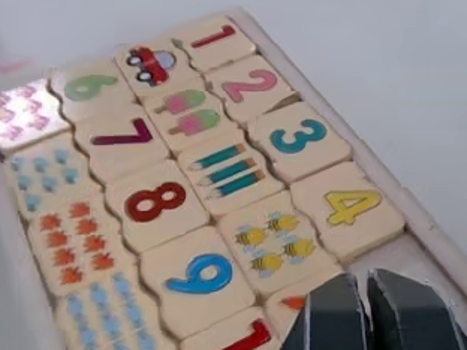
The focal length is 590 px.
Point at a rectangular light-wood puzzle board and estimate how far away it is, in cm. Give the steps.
Location: (190, 190)
Opposite edges: (40, 345), (378, 161)
Span in pixels = sqrt((378 - 40)^2 + (345 - 161)^2) = 385 px
Real span ≈ 12.7 cm
Distance = focal length * real span / span in pixels = 590 * 12.7 / 385 = 19.5 cm
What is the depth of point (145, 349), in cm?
17.0
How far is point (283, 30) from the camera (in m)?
0.262
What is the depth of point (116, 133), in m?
0.223
